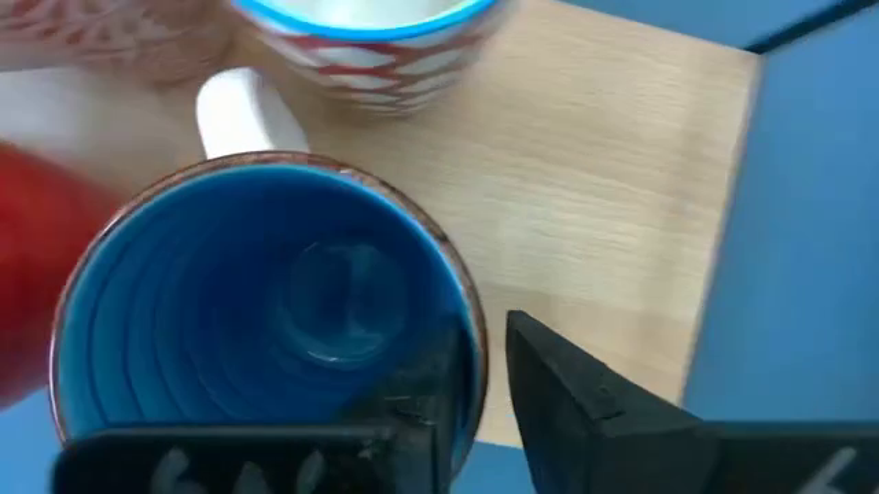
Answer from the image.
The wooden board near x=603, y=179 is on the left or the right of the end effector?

Measured against the claw, the wooden board near x=603, y=179 lies right.

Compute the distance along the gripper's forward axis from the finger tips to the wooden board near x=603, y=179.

The forward distance from the fingertips along the gripper's axis to the wooden board near x=603, y=179 is 3.9 inches.

